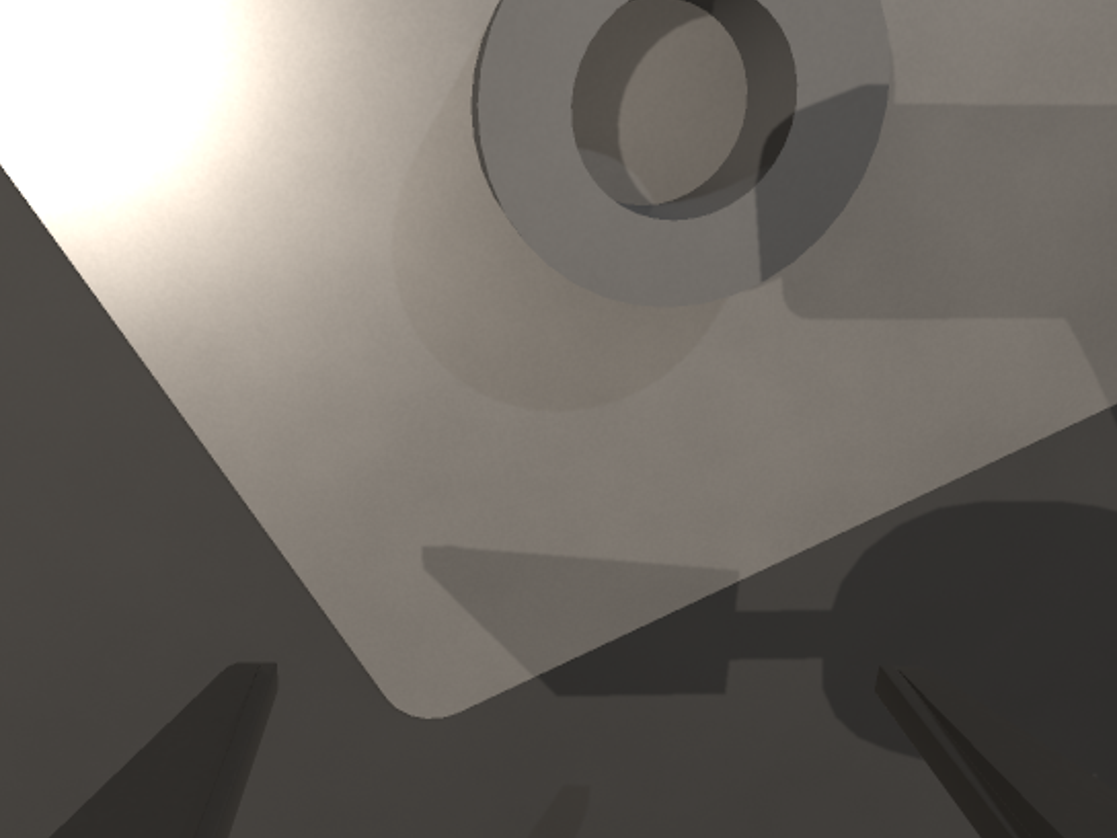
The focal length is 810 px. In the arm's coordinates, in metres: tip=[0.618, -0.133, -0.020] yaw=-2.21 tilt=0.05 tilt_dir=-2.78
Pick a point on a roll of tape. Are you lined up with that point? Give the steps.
Roll of tape: at (793, 81)
Where the gripper would land: (534, 513)
Gap right in the picture ≈ 0.031 m
Gap up in the picture ≈ 0.078 m
Picture right, in the arm's axes = (cos(yaw), sin(yaw)) = (cos(-2.21), sin(-2.21)) = (-0.597, -0.803)
Picture up, in the arm's axes = (-sin(yaw), cos(yaw)) = (0.803, -0.597)
Move = gap right × picture right + gap up × picture up = 0.031 × (-0.597, -0.803) + 0.078 × (0.803, -0.597) = (0.044, -0.071) m
New position = tip + move = (0.618, -0.133) + (0.044, -0.071) = (0.662, -0.204) m
Length of the move = √(0.044² + (-0.071)²) = 0.084 m
Lined up (within 0.02 m)? 0.084 ≥ 0.02, so no
